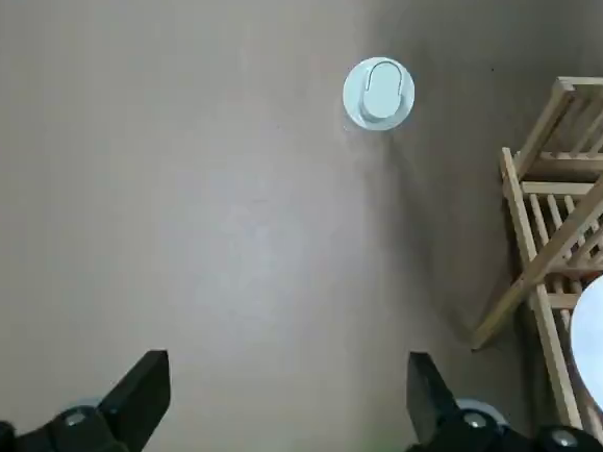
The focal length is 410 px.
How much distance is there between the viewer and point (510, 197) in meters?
0.530

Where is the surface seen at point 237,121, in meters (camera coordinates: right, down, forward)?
(-0.089, -0.147, 0.569)

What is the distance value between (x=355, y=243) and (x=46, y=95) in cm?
49.0

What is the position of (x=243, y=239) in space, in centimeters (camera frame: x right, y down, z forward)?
(-8.6, 2.0, 60.5)

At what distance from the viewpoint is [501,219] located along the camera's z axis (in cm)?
57.1

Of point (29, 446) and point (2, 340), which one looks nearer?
point (29, 446)

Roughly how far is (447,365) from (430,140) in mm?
348

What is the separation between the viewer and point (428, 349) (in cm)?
62.2

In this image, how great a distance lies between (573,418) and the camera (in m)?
0.388

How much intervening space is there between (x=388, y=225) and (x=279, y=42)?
11.63 inches

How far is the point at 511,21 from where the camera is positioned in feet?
1.715

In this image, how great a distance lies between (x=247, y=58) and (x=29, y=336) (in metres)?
0.559

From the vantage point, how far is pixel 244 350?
64.3 cm

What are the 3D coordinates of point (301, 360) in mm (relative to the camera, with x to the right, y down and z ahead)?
(0, 214, 640)

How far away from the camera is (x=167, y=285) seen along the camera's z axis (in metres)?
0.629

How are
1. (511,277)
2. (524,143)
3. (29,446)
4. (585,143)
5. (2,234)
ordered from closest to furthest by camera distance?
(29,446) < (585,143) < (524,143) < (511,277) < (2,234)

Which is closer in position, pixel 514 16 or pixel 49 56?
pixel 514 16

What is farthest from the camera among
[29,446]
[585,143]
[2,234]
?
[2,234]

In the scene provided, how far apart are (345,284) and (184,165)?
0.294 m

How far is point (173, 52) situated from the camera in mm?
556

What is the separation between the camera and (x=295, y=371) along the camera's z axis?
644 millimetres

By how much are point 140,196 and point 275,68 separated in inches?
10.63

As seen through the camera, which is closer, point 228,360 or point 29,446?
point 29,446
